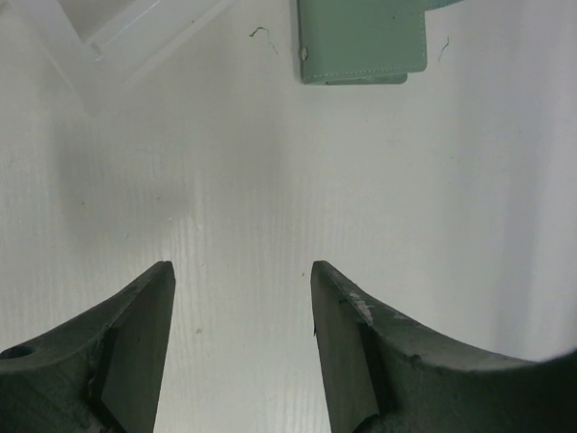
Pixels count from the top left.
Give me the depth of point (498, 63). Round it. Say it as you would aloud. Thirty-one centimetres
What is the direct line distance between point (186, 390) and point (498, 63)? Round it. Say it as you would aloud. Thirty centimetres
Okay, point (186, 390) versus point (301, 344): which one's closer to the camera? Point (186, 390)
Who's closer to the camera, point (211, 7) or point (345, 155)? Point (211, 7)
